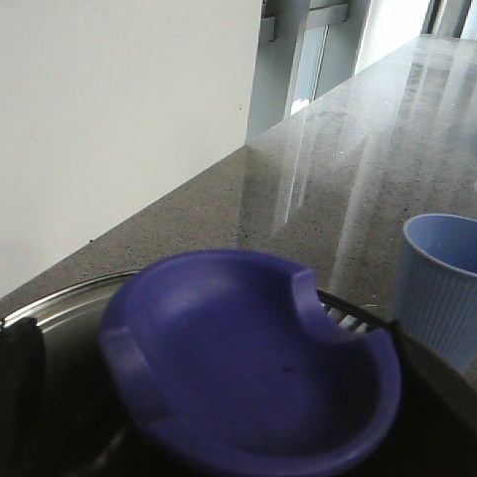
**How much distance separates the camera from the lid knob at (249,363) in cm?**
11.2

**I'd like the distance from the camera to the cup at (457,282). I need it in cm.**
31.6

**what sideways move puts the gripper in line with the lid knob at (249,363) in cm? Use signs: + is right.**
1.1

**how far sideways is the cup at (457,282) from the tool tip
I need it in cm. Use signs: + is right.**
16.4

